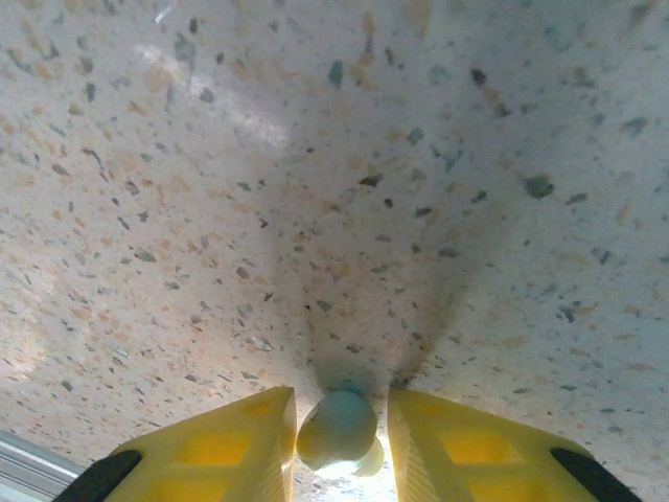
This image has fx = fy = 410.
(1) As seen in the photo, which lies farther from the camera: the surface at x=144, y=174 or the surface at x=284, y=384?
Solution: surface at x=284, y=384
(2) For this image, is the surface at x=61, y=302 less than 20 centimetres away from the camera? True or false?
Solution: true
(3) Can you tell how far the surface at x=331, y=465 is from the camera? Answer in centimeters. Number only.
Solution: 8.8
(4) Looking at this photo, what's the depth of the surface at x=275, y=248? Answer in centimeters. Number only.
Solution: 7.2
(5) What distance is there between the surface at x=144, y=174 and the surface at x=61, y=302? Answer in centimeters. Number only.
Solution: 5.1
